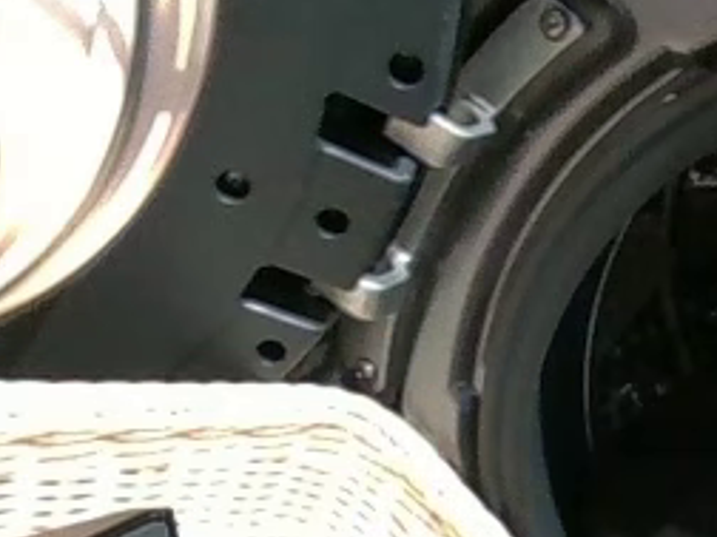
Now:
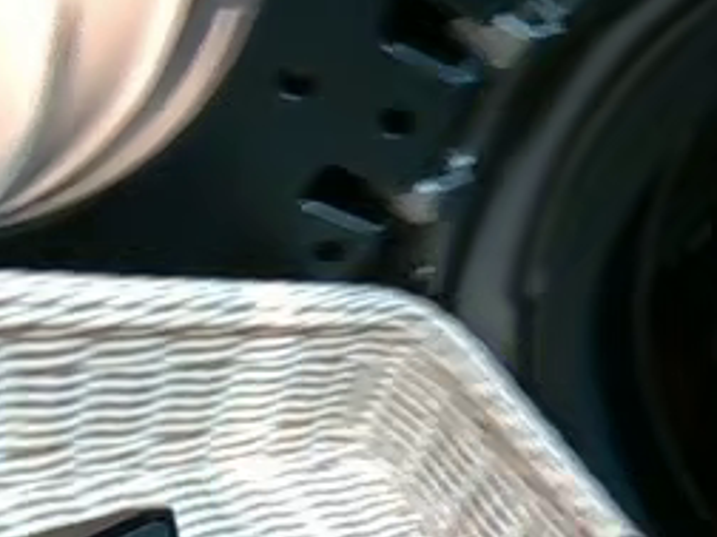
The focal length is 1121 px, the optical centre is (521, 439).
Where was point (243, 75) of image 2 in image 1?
[180, 179]
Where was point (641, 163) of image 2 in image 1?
[578, 255]
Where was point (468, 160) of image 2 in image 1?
[407, 257]
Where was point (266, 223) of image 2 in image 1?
[205, 324]
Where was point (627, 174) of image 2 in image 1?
[565, 266]
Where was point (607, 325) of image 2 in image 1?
[552, 415]
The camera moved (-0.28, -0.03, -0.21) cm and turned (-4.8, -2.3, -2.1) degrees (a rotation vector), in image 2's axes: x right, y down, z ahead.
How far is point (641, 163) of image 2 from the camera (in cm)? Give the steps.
Same point in image 1: (578, 255)
Lens distortion: small
Corrected for the turn = (578, 255) rotated by (4.8, 2.3, 2.1) degrees = (633, 159)
Shift in x = 633 - 641 = -8 px, too small to triangulate
Depth ≈ 37.8 cm
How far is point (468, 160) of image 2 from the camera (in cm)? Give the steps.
Same point in image 1: (407, 257)
Lens distortion: small
Corrected for the turn = (407, 257) rotated by (4.8, 2.3, 2.1) degrees = (459, 156)
Shift in x = 459 - 468 = -9 px, too small to triangulate
Depth ≈ 40.3 cm
